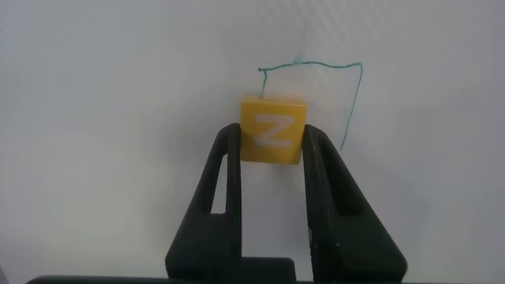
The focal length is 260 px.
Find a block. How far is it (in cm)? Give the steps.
Position in the image: (272, 117)
Endpoints: (270, 162), (274, 100)
Size in the image = sqrt((274 - 270)^2 + (162 - 100)^2) = 62 px
Physical size: about 3.1 cm
Distance from the camera = focal length * physical size / size in the image = 260 * 3.1 / 62 = 13.0 cm
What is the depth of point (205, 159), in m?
0.153
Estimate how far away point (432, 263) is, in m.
0.182
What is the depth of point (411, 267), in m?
0.184
